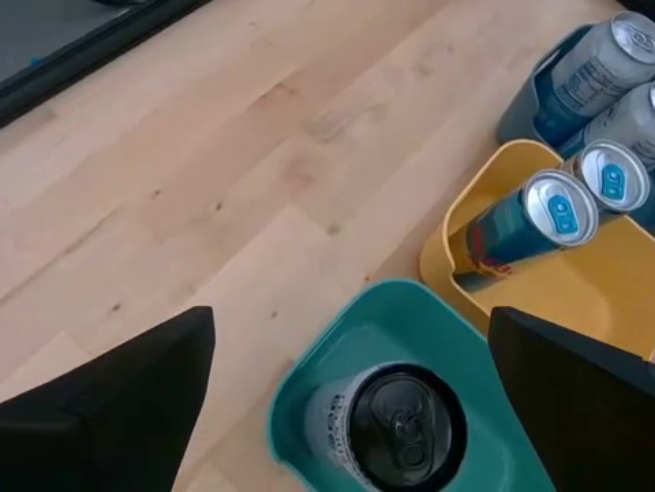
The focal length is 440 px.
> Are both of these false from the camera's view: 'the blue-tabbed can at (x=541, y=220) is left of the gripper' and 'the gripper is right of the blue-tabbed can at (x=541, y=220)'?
yes
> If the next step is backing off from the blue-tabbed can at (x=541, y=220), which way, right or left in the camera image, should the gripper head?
left
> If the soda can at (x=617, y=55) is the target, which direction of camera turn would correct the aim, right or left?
right
